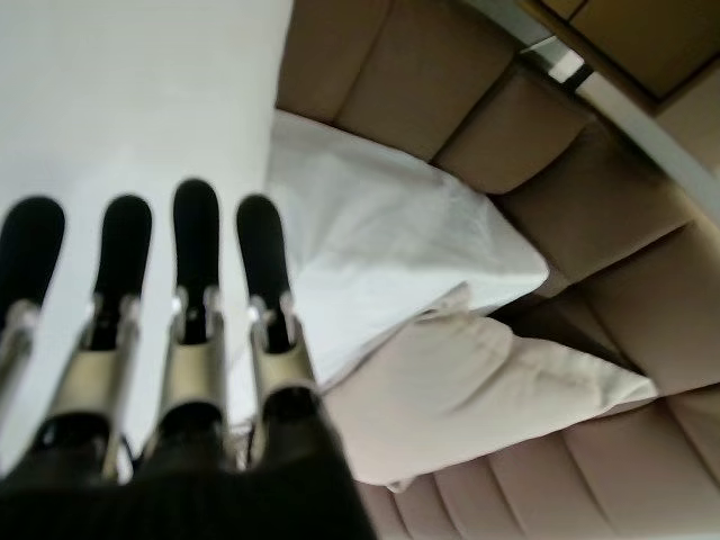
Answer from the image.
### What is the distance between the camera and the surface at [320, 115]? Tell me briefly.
In camera coordinates, the surface at [320, 115] has a depth of 325 mm.

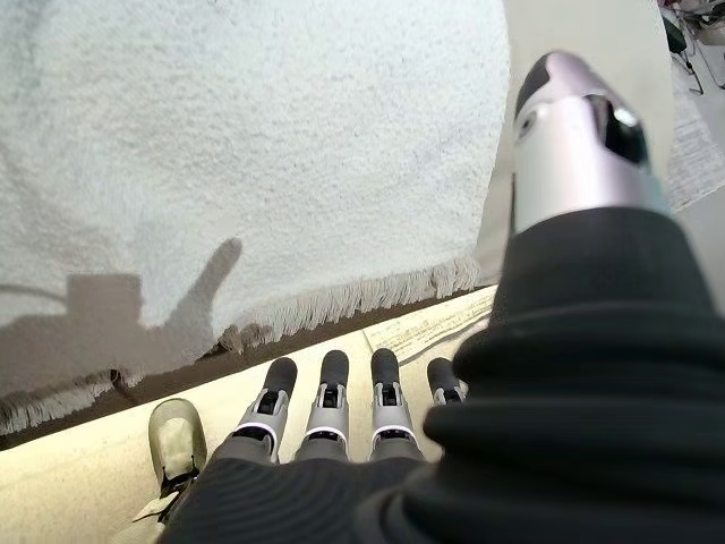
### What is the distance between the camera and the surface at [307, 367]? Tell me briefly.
In camera coordinates, the surface at [307, 367] has a depth of 629 mm.

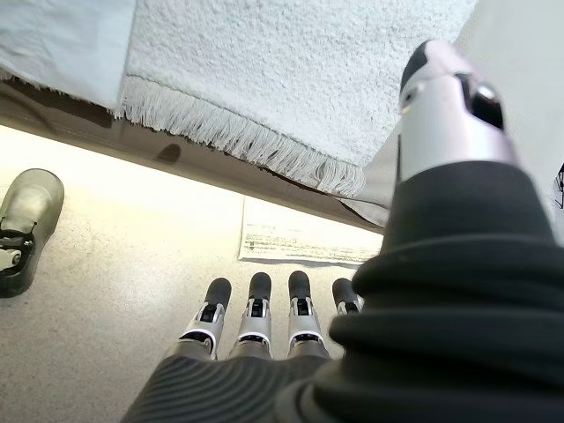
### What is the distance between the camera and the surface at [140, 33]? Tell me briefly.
In camera coordinates, the surface at [140, 33] has a depth of 255 mm.

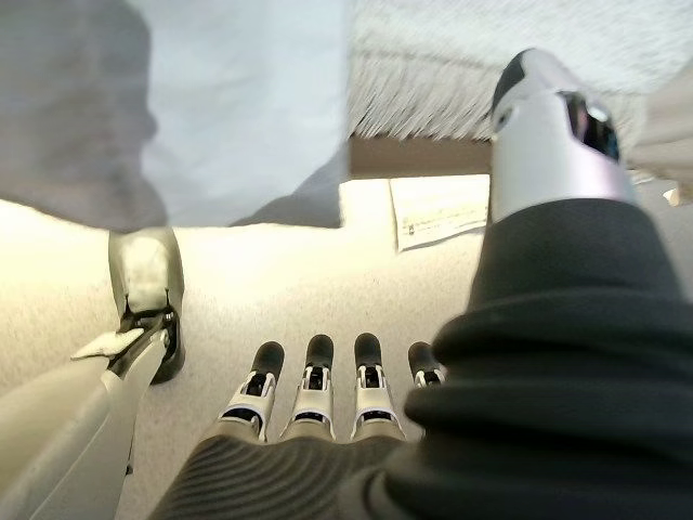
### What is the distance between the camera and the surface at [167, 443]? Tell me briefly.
In camera coordinates, the surface at [167, 443] has a depth of 418 mm.

